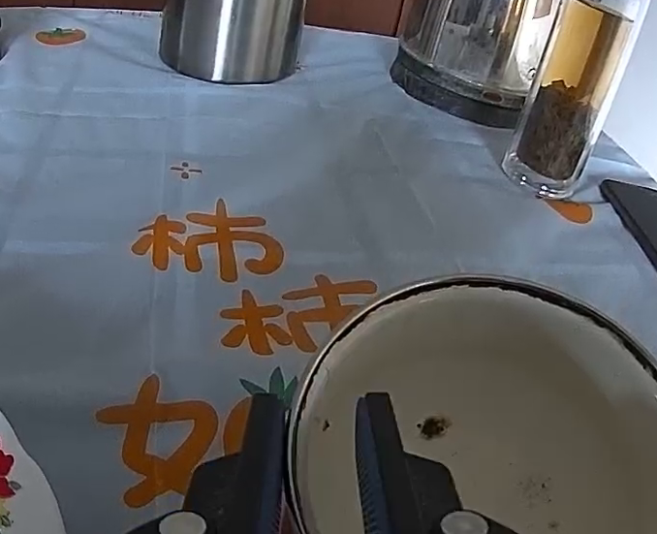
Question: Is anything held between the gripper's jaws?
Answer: No, nothing is held between them

Question: Estimate the distance that separates the spot at pixel (349, 47) and the tablecloth at (16, 221). Report lengths in centimetres. Reply in plain English.
Answer: The straight-line distance between the spot at pixel (349, 47) and the tablecloth at (16, 221) is 45.6 centimeters.

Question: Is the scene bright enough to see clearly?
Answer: Yes, fairly well lit

Question: Is the gap between the camera and the spot at pixel (349, 47) smaller than 100 centimeters? Yes or no?
Answer: yes

Question: What's the depth to the tablecloth at (16, 221) (centimetres)? Reply in plain English.
Answer: Looking through the camera, the tablecloth at (16, 221) is about 29.7 centimeters away.

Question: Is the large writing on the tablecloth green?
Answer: No, the large writing on the tablecloth is orange.

